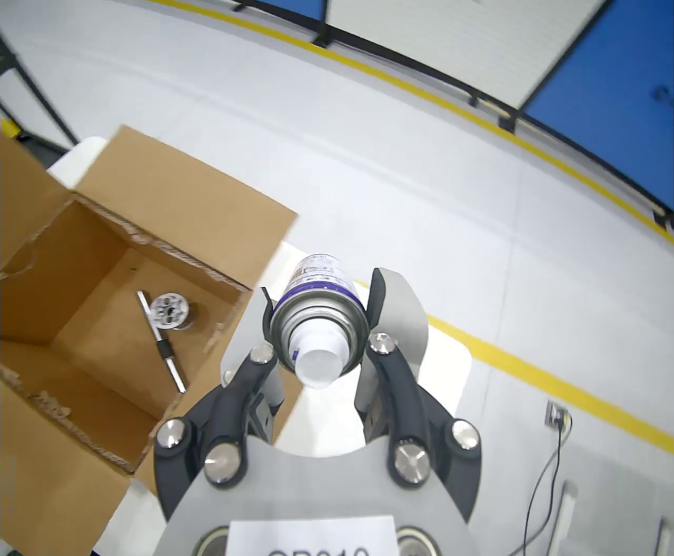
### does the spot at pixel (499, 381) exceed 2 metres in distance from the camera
no

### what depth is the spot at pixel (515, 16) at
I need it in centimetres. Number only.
126.1

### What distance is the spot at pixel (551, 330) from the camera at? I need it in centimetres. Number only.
119.4

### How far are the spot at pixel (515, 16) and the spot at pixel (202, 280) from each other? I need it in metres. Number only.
2.124

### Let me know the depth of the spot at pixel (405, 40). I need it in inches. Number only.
63.1

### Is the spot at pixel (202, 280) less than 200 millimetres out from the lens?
no

